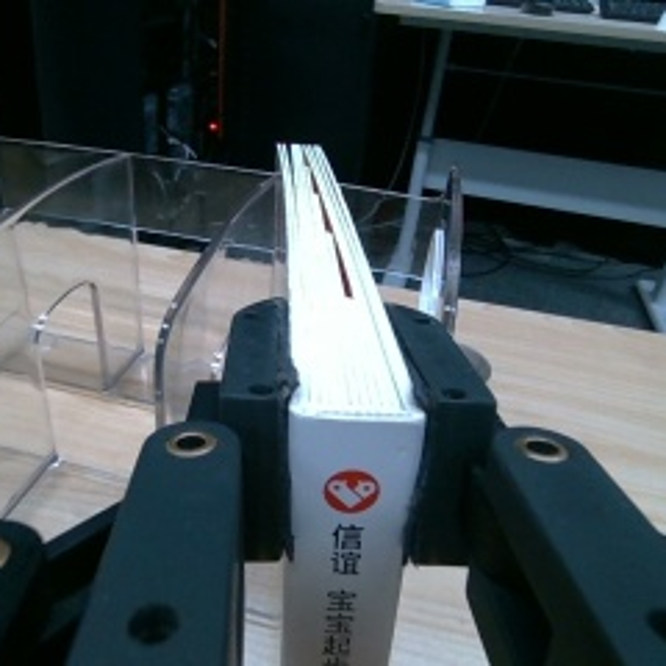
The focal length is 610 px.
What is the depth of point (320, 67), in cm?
151.1
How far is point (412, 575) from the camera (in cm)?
25.2
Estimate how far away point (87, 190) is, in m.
0.270
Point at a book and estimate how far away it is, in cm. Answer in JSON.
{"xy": [353, 414], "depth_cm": 7.5}
